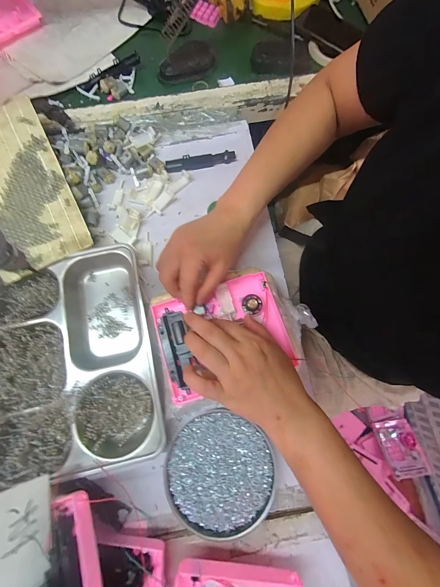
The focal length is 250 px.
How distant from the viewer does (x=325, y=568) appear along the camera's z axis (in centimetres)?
32.2

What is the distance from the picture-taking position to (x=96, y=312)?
0.372 meters

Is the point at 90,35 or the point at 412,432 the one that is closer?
the point at 90,35

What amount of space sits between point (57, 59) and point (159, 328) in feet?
1.803

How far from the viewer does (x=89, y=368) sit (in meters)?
0.327

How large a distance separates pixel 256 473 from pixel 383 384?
253 millimetres

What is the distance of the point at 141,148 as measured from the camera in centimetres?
41.2

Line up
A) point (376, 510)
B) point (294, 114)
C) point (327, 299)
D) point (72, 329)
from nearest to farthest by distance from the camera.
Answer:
point (376, 510), point (294, 114), point (72, 329), point (327, 299)

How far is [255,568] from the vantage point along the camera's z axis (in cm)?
28.7

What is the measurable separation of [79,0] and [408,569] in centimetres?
99.6

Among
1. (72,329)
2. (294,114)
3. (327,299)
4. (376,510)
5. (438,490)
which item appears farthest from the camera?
(438,490)

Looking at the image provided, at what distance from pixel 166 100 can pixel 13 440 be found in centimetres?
55.8

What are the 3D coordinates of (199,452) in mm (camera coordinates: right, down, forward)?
(-28, 197, 324)

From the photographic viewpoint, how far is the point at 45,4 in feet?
1.538

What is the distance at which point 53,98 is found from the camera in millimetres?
428

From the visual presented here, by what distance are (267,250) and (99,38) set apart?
1.763ft

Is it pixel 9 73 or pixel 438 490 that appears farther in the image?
pixel 438 490

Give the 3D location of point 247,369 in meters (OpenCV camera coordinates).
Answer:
(0.026, 0.075, 0.260)

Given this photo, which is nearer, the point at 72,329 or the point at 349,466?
the point at 349,466

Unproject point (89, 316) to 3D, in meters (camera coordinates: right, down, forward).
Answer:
(-0.197, 0.033, 0.370)

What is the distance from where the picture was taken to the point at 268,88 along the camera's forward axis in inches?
17.68

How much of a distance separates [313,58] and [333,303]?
0.476 meters

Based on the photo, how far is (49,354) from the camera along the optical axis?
12.97 inches
